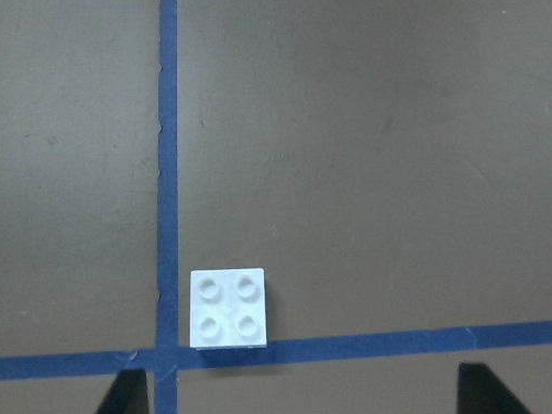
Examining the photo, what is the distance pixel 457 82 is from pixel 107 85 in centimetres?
18.7

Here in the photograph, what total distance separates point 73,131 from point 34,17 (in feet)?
0.26

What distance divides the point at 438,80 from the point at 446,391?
0.507ft

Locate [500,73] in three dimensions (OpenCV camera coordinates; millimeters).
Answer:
(119, -71, 273)

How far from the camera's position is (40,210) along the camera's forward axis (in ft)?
0.82

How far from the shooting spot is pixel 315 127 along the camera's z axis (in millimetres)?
263

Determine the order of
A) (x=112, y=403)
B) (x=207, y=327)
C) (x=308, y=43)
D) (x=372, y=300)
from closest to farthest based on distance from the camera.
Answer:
(x=112, y=403), (x=207, y=327), (x=372, y=300), (x=308, y=43)

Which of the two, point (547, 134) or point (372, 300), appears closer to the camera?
point (372, 300)

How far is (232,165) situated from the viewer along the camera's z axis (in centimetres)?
25.7

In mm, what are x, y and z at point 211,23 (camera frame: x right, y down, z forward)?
(-36, -103, 284)

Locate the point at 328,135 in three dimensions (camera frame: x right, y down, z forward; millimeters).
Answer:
(27, -37, 262)

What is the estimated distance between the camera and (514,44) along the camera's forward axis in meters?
0.28

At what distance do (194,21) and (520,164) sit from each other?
189mm

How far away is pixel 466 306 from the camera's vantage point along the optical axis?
0.23 metres

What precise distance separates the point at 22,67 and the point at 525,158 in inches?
10.58

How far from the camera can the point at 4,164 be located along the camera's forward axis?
0.26 meters

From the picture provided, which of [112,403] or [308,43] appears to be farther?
[308,43]

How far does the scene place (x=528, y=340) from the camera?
230 millimetres

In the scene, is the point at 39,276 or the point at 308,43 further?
the point at 308,43

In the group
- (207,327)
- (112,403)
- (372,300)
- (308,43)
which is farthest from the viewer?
(308,43)

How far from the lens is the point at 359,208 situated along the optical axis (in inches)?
9.84

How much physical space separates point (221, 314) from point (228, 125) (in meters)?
0.10

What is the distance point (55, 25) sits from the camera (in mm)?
283
